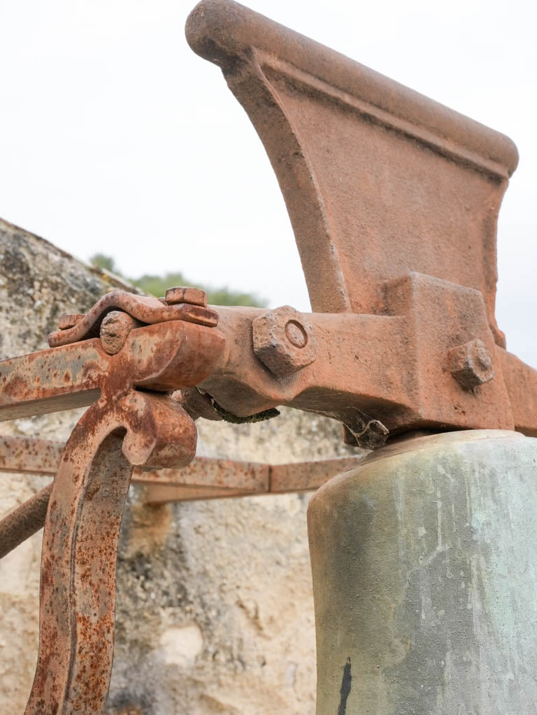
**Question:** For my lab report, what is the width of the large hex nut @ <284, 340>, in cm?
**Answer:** Approximately 3.7 centimetres.

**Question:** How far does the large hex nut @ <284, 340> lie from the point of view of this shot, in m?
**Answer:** Approximately 0.824 metres.

